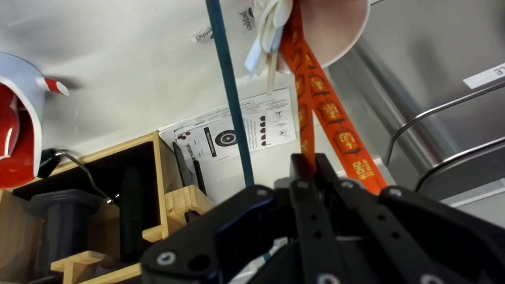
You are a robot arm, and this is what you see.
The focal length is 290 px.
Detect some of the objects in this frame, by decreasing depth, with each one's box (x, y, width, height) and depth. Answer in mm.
wooden box: [0, 132, 183, 152], 430 mm
black cylinder: [120, 166, 26, 97], 401 mm
red and white container: [0, 52, 69, 137], 285 mm
metal appliance: [329, 0, 176, 200], 251 mm
white cup: [277, 0, 93, 74], 230 mm

